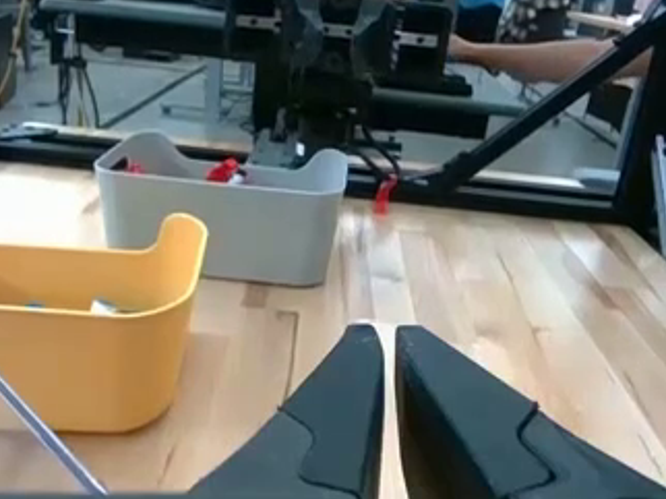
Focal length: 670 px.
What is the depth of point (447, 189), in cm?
76.7
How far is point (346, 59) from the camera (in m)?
0.57
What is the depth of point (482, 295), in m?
0.55
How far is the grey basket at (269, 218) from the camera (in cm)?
50.7
